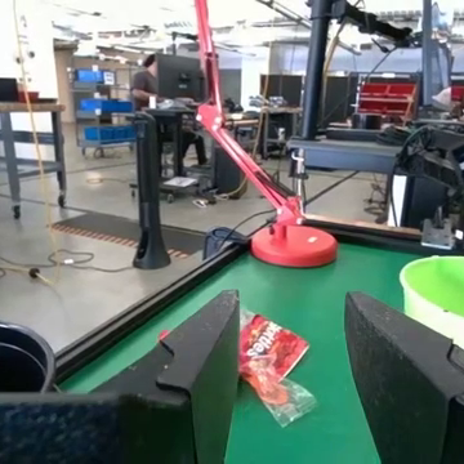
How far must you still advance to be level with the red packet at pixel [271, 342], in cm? 25.2
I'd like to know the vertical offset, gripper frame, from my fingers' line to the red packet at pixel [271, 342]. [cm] down: 18.2
